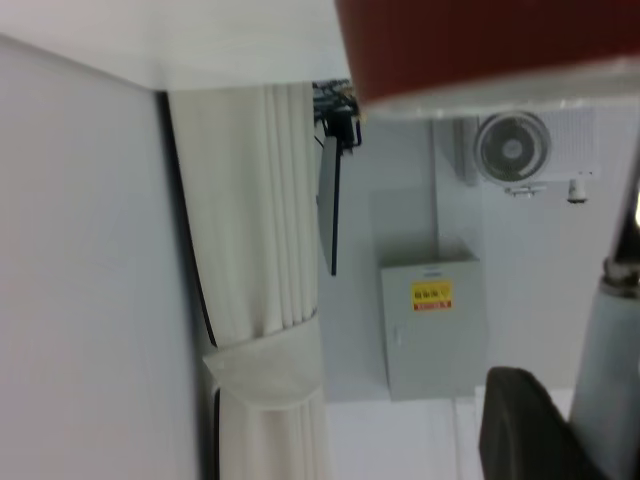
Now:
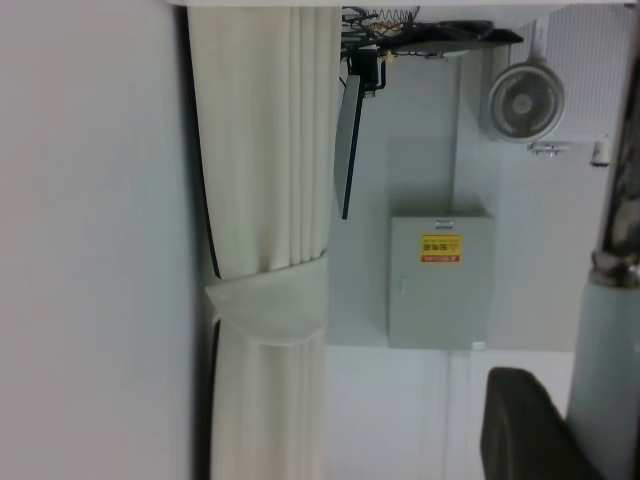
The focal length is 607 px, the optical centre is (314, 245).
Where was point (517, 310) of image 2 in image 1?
[514, 351]
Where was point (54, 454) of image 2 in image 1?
out of view
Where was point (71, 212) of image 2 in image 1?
[70, 298]
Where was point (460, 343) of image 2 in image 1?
[461, 389]
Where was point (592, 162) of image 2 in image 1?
[569, 199]
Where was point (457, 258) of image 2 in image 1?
[449, 303]
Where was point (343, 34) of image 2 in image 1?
[316, 100]
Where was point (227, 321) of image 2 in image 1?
[226, 389]
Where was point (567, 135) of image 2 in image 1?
[541, 175]
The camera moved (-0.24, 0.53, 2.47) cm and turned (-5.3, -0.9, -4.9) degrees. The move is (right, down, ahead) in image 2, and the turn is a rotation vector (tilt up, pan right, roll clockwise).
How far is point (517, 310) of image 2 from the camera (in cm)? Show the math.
In image 1: (514, 351)
Lens distortion: small
Without the rotation = (514, 351) rotated by (5.3, 0.9, 4.9) degrees = (515, 311)
Shift in x = 515 - 517 = -2 px, too small to triangulate
Estimated depth: about 296.9 cm
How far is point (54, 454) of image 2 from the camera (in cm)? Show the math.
In image 1: out of view, so can't triangulate
Estimated depth: about 41.5 cm
